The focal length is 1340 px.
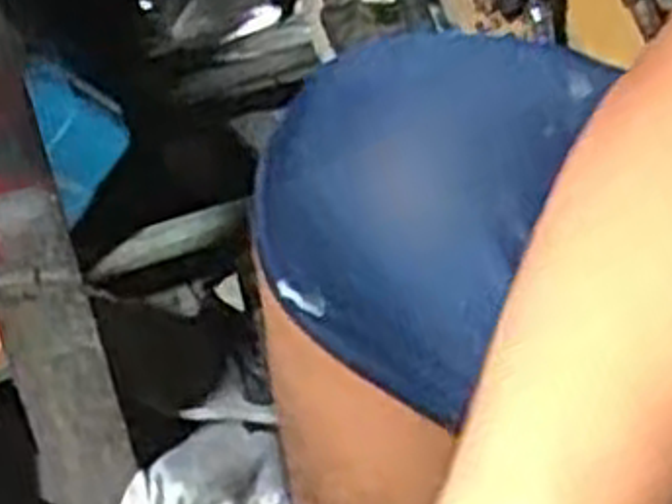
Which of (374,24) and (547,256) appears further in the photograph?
(374,24)

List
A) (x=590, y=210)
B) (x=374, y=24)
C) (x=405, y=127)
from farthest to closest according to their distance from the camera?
(x=374, y=24) > (x=405, y=127) > (x=590, y=210)

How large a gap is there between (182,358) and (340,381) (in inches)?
18.15

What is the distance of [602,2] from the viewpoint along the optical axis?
76.8 cm

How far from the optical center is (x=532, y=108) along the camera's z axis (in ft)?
1.43

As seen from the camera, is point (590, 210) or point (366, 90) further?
point (366, 90)

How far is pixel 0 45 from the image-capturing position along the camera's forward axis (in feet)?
1.84

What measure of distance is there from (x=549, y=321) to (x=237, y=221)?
657 millimetres

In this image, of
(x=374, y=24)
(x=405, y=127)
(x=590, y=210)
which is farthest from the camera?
(x=374, y=24)

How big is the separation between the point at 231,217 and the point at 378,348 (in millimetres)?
519

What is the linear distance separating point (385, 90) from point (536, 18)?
0.33 meters

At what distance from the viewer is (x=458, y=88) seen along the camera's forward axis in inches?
17.04

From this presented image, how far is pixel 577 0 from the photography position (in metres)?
0.77

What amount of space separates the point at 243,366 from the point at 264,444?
8.0 centimetres

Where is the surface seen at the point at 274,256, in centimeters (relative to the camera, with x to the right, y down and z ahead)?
(-2.1, 0.2, 46.7)

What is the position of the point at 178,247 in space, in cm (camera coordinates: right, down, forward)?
(-11.4, -0.4, 97.3)

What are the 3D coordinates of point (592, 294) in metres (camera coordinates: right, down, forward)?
(0.064, 0.010, 0.333)

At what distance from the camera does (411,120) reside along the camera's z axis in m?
0.43

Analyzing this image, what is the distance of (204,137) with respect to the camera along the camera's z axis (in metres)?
1.17

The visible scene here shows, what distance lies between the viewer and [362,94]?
0.43 meters

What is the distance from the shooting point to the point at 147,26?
1.34 meters

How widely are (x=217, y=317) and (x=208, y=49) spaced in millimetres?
442
